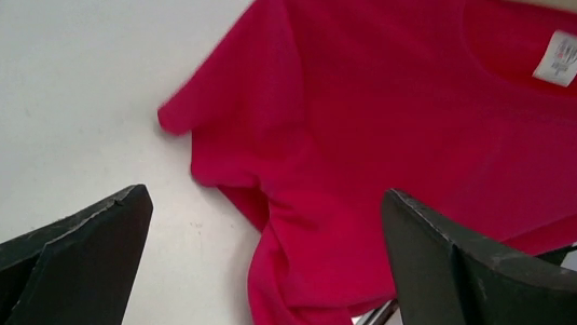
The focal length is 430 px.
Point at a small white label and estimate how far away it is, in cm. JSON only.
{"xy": [562, 59], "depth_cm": 29.3}
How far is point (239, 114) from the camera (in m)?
0.392
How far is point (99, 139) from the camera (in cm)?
43.0
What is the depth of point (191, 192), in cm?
43.4
